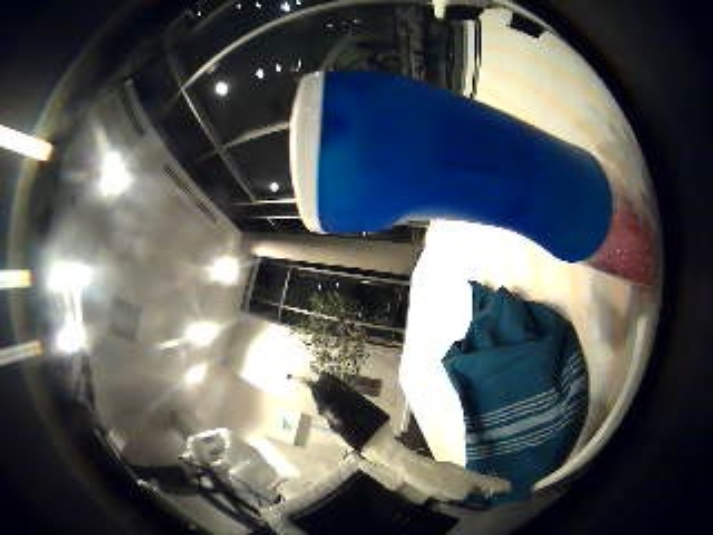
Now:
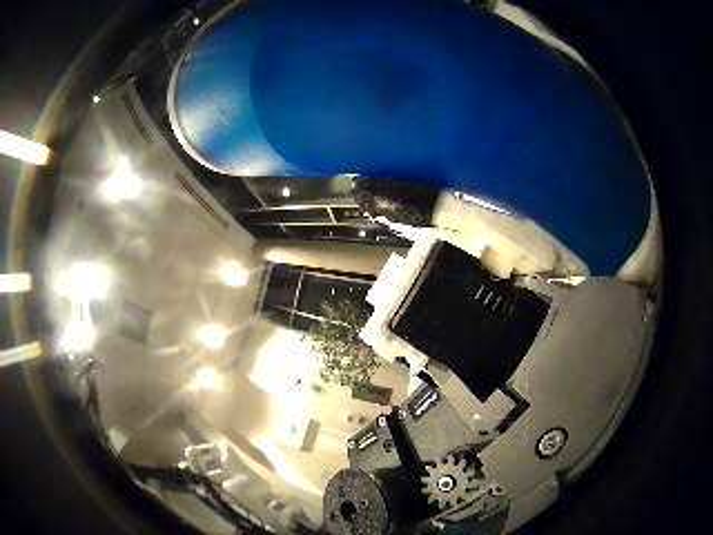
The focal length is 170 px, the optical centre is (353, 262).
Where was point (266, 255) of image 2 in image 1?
[253, 249]
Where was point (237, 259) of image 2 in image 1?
[225, 253]
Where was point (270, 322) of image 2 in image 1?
[259, 317]
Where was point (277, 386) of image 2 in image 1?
[268, 382]
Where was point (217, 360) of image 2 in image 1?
[207, 356]
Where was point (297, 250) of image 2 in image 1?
[283, 244]
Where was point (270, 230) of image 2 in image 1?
[257, 224]
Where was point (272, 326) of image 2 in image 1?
[261, 321]
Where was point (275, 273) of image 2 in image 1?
[262, 267]
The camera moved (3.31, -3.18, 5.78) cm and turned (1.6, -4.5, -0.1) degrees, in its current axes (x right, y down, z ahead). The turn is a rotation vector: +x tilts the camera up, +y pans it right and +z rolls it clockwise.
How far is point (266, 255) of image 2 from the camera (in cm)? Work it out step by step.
Same point in image 1: (253, 249)
Lens distortion: too large to triangulate
Estimated depth ~ 367.0 cm
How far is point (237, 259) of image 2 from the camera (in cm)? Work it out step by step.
Same point in image 1: (225, 253)
Lens distortion: too large to triangulate
Estimated depth ~ 350.2 cm
